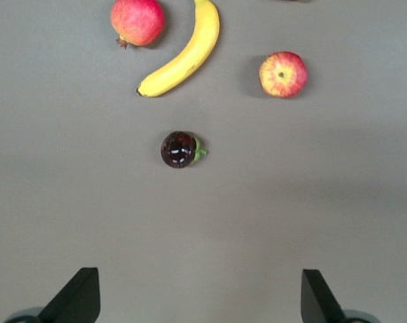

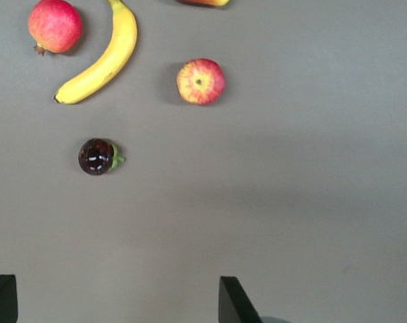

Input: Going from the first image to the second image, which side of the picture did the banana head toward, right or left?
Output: Left
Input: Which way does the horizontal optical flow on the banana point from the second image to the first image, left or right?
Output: Right
